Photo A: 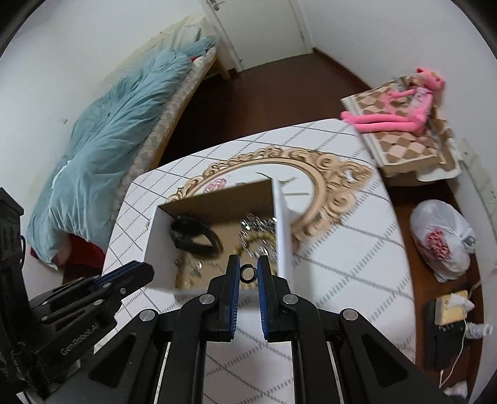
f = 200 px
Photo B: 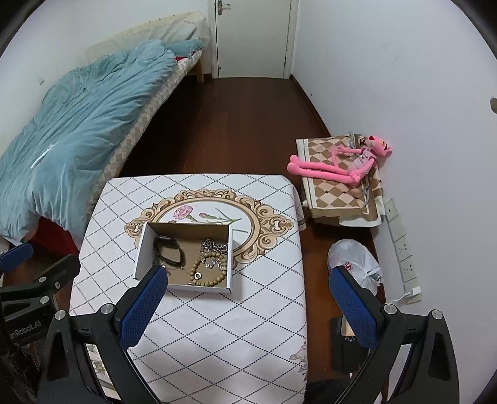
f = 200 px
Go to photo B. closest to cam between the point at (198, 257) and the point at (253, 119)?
Between the point at (198, 257) and the point at (253, 119), the one that comes first in depth is the point at (198, 257).
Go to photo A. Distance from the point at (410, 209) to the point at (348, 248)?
The direct distance between the point at (348, 248) and the point at (410, 209) works out to 62.3 cm.
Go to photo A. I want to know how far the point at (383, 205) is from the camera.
The range from the camera to the point at (383, 205) is 21.3 cm.
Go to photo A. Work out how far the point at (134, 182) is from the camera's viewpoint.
From where the picture was taken, the point at (134, 182) is about 48.0 cm away.
